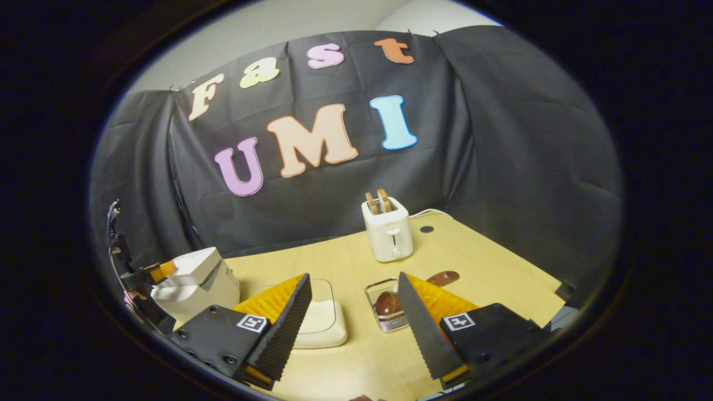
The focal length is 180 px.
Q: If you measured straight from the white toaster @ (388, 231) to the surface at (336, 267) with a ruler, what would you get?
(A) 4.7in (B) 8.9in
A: B
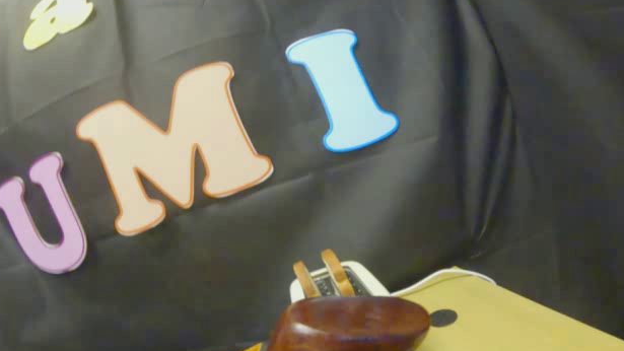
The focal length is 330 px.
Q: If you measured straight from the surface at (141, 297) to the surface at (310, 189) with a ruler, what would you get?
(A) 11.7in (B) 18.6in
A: B
